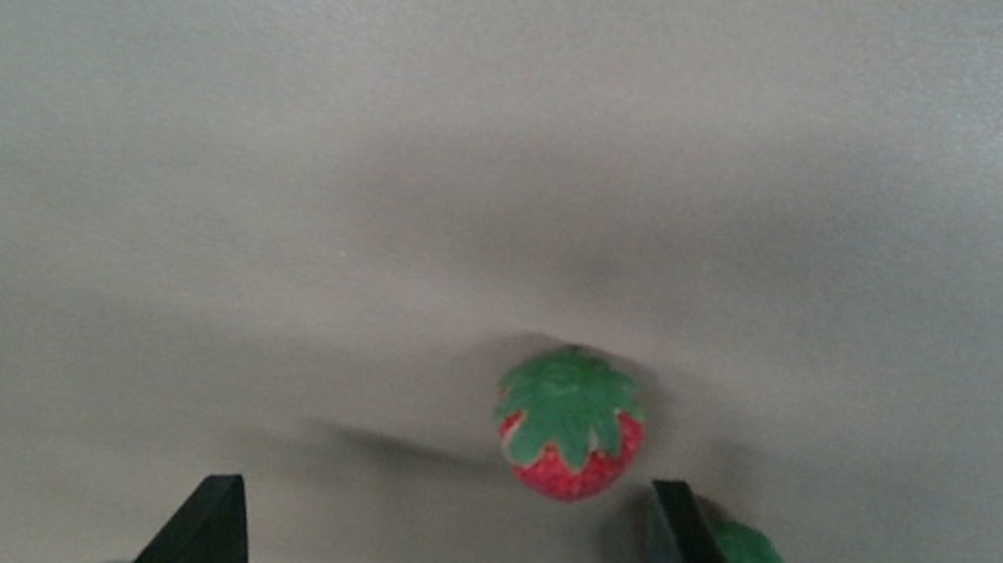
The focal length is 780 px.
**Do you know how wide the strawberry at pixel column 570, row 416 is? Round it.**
roughly 3 cm

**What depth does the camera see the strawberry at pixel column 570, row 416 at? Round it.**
It's 16 cm away.

